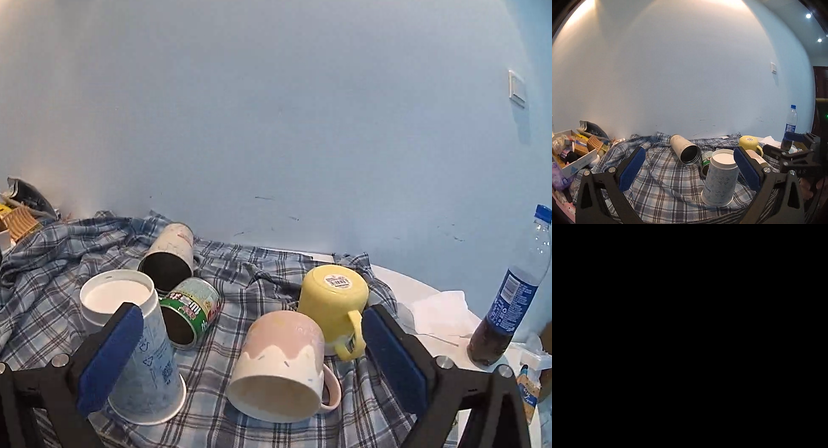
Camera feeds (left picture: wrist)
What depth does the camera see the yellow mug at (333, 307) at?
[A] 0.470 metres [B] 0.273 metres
[B] 0.273 metres
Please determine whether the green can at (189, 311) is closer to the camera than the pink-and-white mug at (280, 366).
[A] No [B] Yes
[A] No
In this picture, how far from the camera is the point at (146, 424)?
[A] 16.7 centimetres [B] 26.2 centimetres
[A] 16.7 centimetres
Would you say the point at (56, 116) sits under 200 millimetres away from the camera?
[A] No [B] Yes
[A] No
